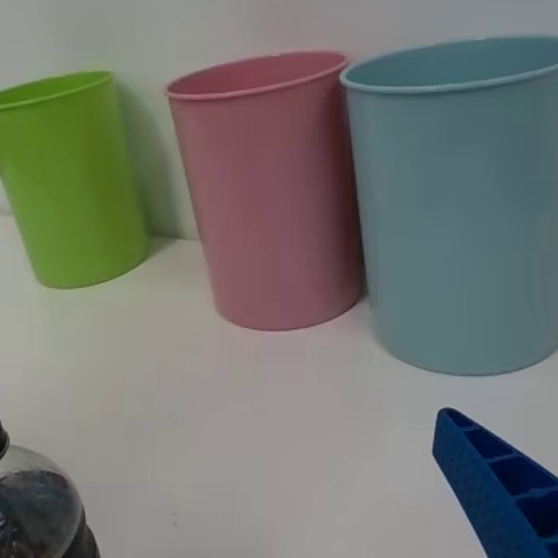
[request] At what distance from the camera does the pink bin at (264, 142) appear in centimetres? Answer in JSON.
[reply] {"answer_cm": 50.1}
